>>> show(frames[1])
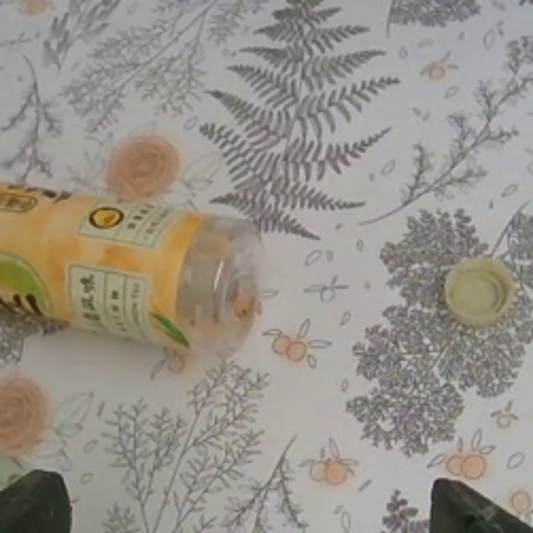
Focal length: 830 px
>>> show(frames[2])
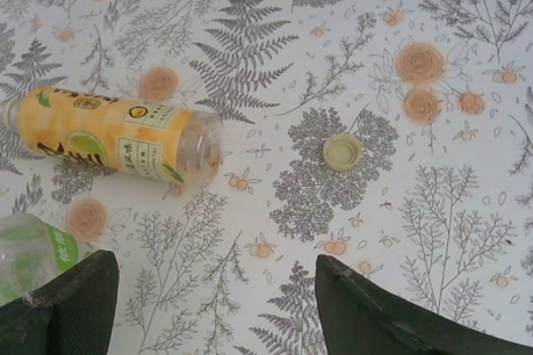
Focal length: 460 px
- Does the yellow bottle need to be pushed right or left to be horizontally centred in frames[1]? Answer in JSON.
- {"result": "right"}
